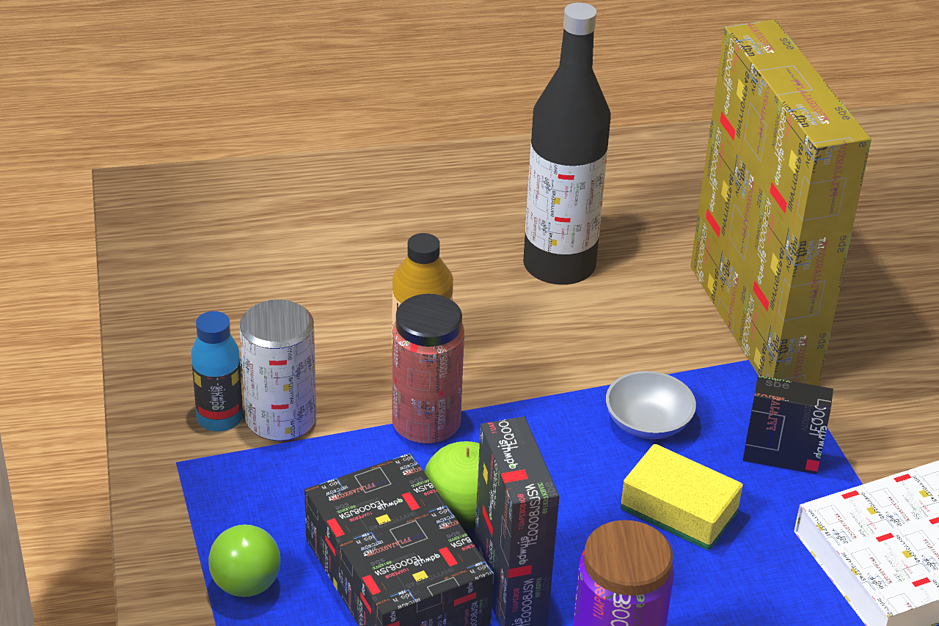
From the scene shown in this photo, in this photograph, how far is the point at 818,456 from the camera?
1693 millimetres

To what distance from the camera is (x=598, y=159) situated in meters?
1.818

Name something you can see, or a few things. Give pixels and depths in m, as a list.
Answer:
- jar (624, 577): 1.408 m

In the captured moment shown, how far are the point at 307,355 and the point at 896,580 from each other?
54.7 cm

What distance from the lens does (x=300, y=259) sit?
192.3 cm

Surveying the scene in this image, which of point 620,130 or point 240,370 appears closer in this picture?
point 240,370

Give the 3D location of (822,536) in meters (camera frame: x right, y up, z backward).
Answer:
(0.305, -0.194, -1.610)

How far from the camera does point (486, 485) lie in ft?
5.008

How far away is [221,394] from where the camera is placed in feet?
5.570

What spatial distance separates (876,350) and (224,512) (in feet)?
2.181

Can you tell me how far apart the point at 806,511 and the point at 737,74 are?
0.413 metres

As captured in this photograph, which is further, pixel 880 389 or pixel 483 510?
pixel 880 389

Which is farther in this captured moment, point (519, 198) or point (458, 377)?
point (519, 198)

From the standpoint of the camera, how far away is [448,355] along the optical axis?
1.652 meters

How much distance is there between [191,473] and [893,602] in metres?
0.626

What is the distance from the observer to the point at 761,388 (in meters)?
1.671

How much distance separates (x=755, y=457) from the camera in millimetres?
1711

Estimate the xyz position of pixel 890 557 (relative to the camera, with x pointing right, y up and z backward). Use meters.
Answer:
(0.358, -0.208, -1.586)
